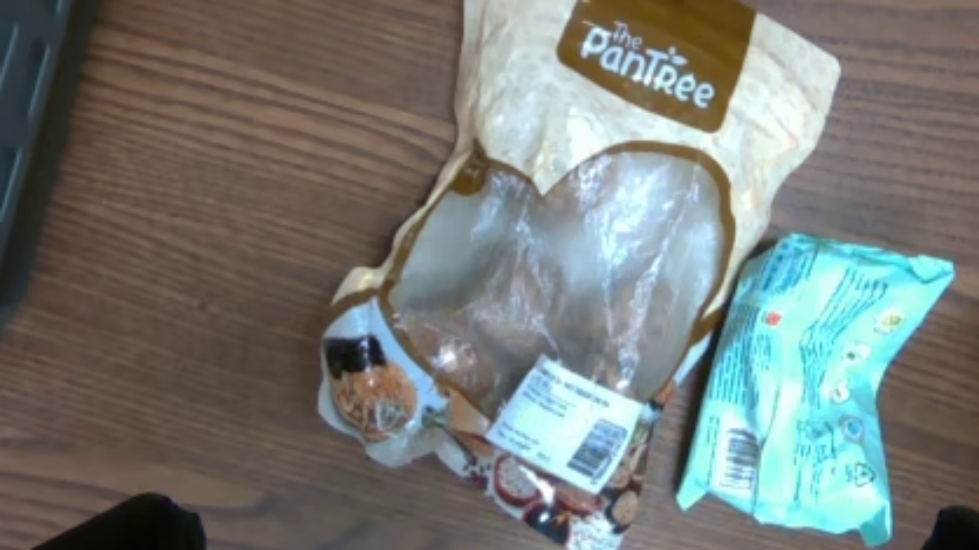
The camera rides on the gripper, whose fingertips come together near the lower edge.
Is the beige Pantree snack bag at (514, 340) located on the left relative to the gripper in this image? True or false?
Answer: true
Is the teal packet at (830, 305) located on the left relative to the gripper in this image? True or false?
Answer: false
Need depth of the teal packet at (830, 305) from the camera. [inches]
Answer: 11.3in
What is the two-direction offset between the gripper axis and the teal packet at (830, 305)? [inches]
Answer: 4.1in to the right; 2.6in down
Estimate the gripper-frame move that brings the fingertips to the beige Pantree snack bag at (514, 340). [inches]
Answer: 0.6in to the left; 2.8in down; 6.5in forward
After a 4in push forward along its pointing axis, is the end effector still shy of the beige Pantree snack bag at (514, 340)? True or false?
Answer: true
